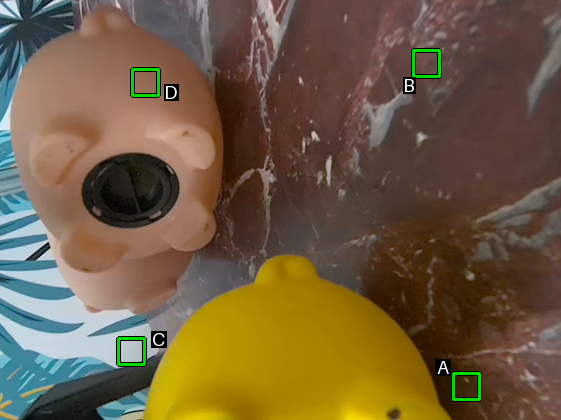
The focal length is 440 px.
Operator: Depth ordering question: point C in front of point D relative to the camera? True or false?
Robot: false
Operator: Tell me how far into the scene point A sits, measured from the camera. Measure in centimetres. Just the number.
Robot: 14.4
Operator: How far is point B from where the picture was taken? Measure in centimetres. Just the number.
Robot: 12.5
